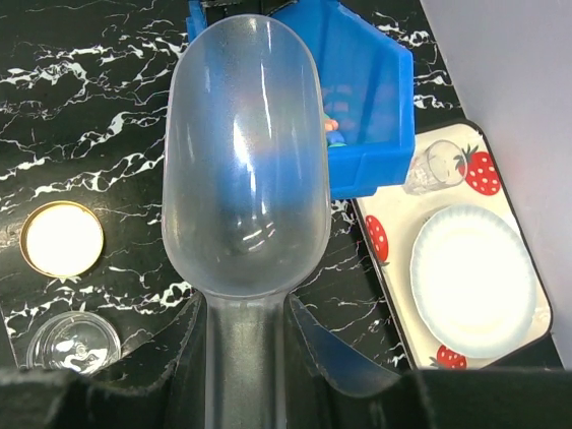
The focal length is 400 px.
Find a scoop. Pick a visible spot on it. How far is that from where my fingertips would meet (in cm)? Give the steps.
Where the fingertips would meet: pixel (246, 300), depth: about 14.9 cm
Scoop: pixel (245, 219), depth: about 13.4 cm
Ahead = object depth - fingertip depth = 13.4 - 14.9 = -1.5 cm
Right of the fingertips: about 0.0 cm
Down from the fingertips: about -2.9 cm
Distance = sqrt(ahead^2 + right^2 + down^2) = sqrt((-1.5)^2 + 0.0^2 + (-2.9)^2) = 3.3 cm
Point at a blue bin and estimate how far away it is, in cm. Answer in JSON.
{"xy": [365, 68], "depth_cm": 34.6}
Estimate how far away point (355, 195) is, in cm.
34.0
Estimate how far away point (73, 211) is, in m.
0.451
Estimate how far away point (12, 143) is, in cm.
44.9
